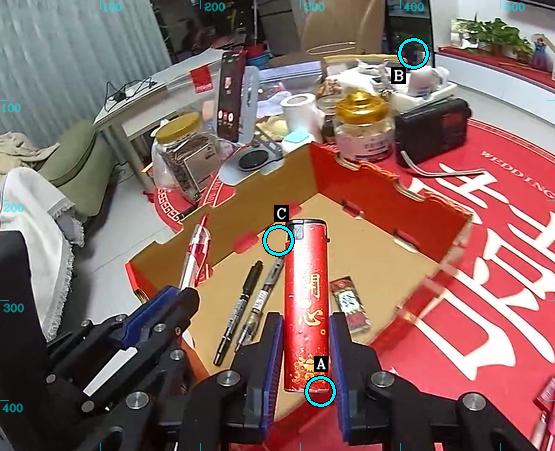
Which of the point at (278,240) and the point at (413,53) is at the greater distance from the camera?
It's the point at (413,53).
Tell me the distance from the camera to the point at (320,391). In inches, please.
Roughly 4.2 inches.
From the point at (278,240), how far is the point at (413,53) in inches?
Looks like 85.8 inches.
